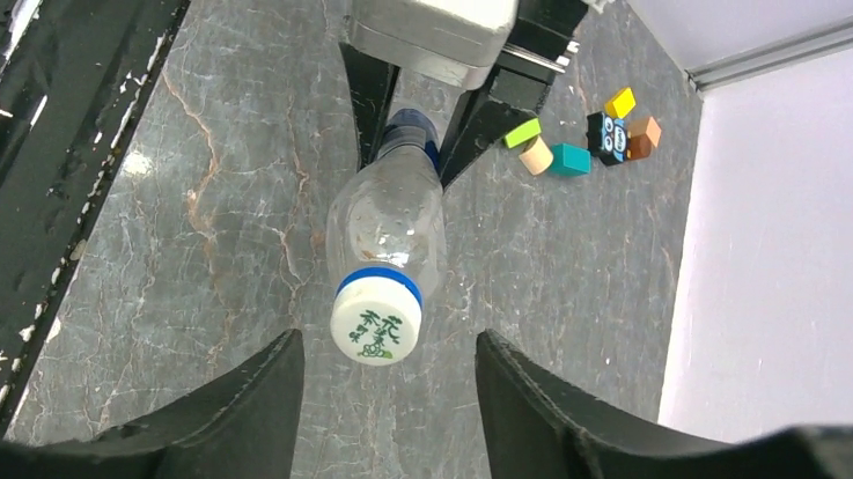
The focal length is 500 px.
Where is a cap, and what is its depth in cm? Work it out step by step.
Location: (377, 309)
Edges: (365, 362), (389, 268)
Size in pixels = √((389 - 365)² + (362 - 268)²) = 97 px
Real size ≈ 3.3 cm
Distance from the camera = focal length · real size / size in pixels = 500 · 3.3 / 97 = 17.0 cm
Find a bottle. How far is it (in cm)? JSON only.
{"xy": [384, 230], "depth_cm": 19.0}
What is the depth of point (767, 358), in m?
0.633
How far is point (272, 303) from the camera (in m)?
0.349
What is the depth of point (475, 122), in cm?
21.3
